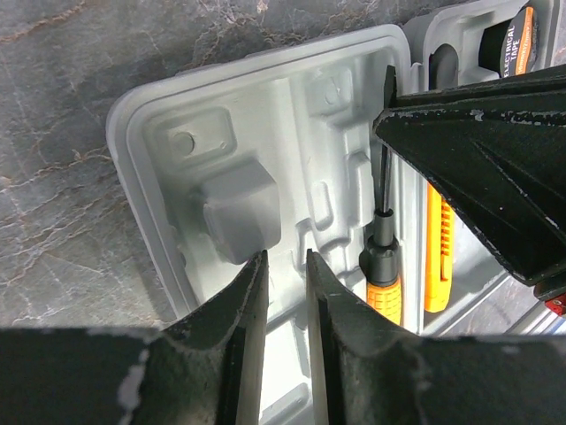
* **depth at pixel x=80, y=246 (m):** 0.129
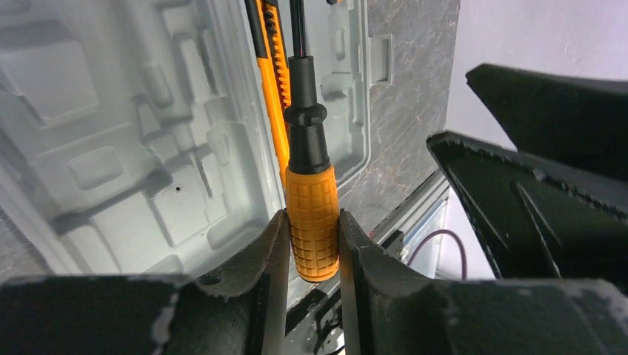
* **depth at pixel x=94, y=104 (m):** 0.147
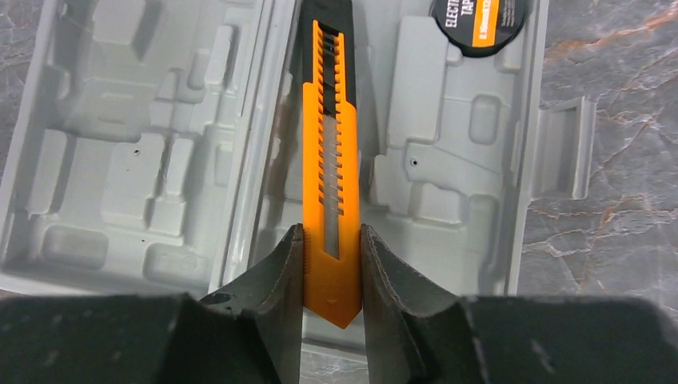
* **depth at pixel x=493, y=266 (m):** 0.169
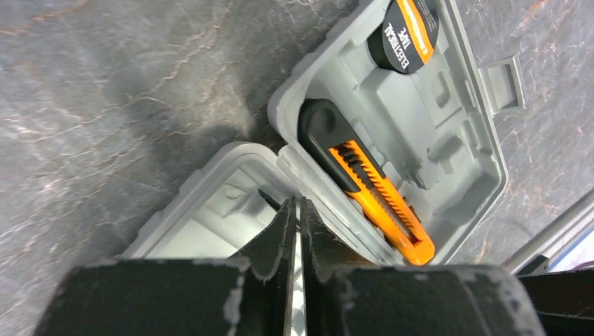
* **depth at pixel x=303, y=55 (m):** 0.156
